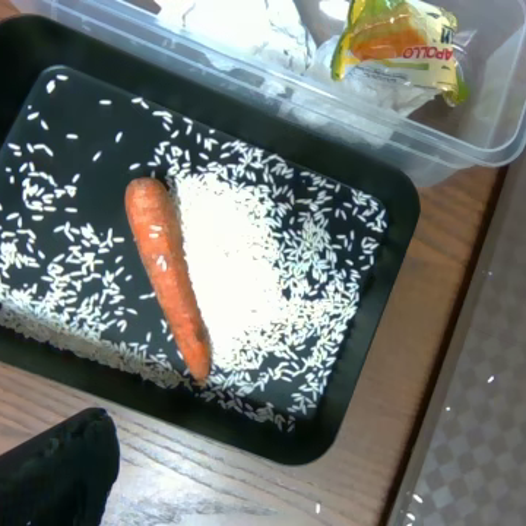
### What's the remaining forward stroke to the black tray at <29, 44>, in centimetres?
24.6 centimetres forward.

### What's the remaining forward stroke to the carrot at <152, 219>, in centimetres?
19.3 centimetres forward.

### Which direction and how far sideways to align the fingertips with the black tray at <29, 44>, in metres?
Approximately 0.185 metres left.

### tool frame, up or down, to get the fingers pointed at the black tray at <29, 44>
It's up in the gripper's frame.

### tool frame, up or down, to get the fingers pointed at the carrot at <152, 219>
Move the gripper down.

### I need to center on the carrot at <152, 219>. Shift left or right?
Hmm, left.

